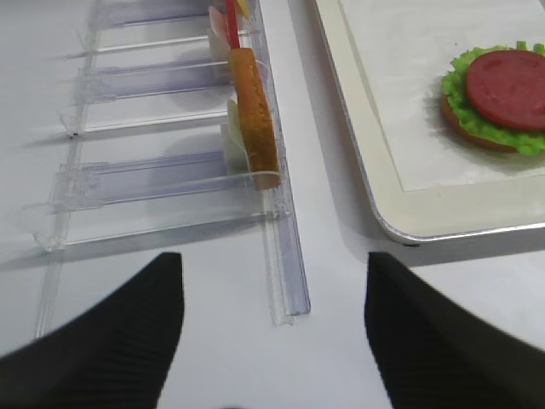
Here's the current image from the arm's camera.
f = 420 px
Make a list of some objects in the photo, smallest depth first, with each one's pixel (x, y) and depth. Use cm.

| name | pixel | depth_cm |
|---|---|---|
| brown bun | [256, 123] | 24.9 |
| white tray | [433, 213] | 30.7 |
| green lettuce leaf | [525, 142] | 31.3 |
| red tomato slice | [507, 88] | 33.2 |
| brown bun | [447, 111] | 34.5 |
| clear acrylic rack | [152, 68] | 41.1 |

